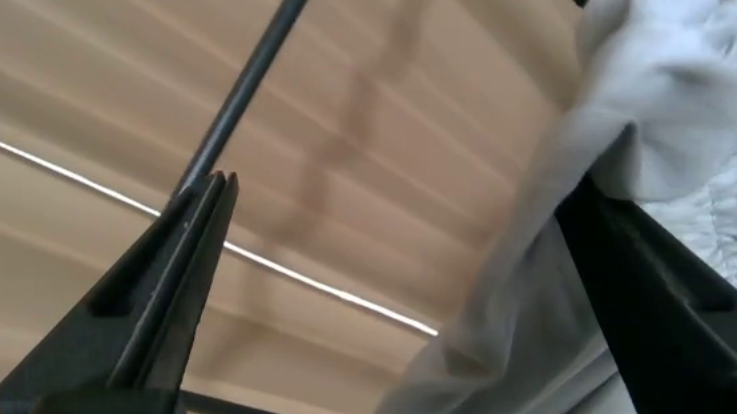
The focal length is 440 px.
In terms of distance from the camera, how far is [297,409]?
2.680 feet

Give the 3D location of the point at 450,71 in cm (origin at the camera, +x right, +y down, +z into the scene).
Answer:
(16.5, -27.9, 89.1)

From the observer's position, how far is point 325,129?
78.5 cm

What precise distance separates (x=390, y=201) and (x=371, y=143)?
0.390 ft

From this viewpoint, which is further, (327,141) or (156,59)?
(327,141)

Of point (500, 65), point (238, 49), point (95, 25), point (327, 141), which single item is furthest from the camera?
point (500, 65)

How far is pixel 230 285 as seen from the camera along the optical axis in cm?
74.1

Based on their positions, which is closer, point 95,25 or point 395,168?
point 95,25

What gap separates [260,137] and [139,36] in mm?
217

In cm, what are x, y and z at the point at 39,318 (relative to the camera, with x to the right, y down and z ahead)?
(-46.3, 15.7, 59.4)

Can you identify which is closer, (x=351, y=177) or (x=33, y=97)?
(x=33, y=97)

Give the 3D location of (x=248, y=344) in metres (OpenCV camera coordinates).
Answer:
(-0.221, 0.249, 0.786)

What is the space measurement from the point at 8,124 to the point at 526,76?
94.0 cm

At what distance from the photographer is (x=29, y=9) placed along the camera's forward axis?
1.676 ft

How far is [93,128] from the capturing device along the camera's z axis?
1.953 feet

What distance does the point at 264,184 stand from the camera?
0.74 m

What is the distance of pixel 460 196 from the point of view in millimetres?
977

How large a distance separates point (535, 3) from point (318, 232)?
2.271ft

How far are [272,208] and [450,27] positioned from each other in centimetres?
49.4

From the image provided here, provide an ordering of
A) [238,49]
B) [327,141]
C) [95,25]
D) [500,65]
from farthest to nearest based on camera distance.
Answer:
[500,65], [327,141], [238,49], [95,25]

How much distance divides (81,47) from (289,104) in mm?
305

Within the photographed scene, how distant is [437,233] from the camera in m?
0.94

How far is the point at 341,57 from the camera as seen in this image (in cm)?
73.4
